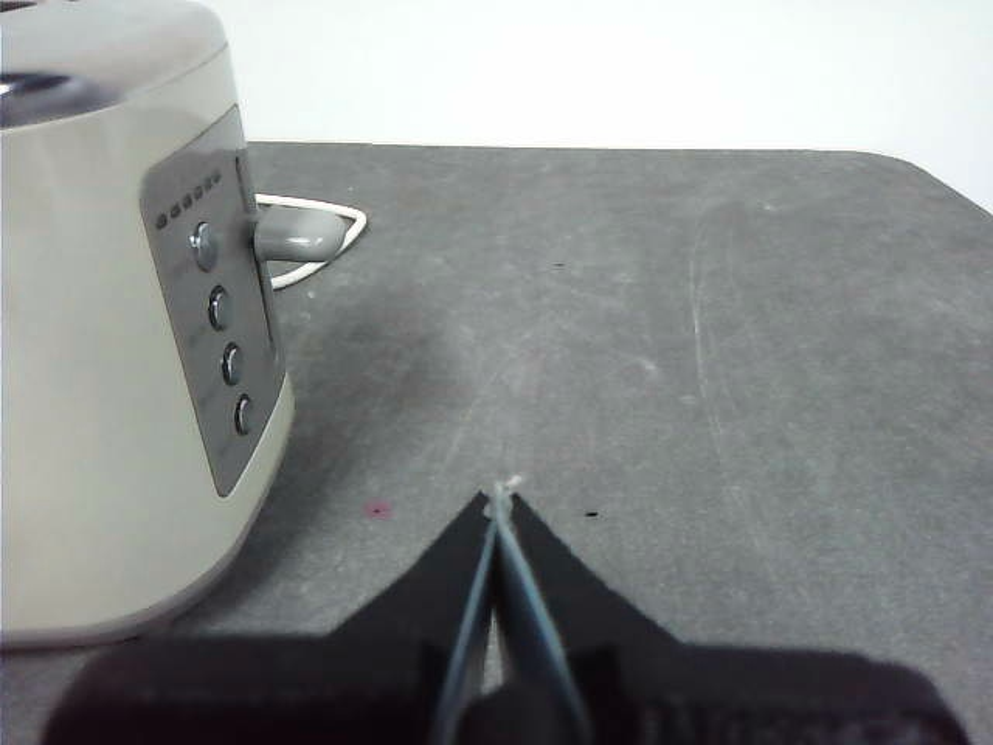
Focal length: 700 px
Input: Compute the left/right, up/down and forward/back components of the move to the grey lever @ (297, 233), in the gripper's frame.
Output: 7.5 cm left / 2.8 cm up / 13.4 cm forward
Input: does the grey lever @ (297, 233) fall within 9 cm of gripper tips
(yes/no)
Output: No
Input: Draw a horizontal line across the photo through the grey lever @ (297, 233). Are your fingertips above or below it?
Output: Below
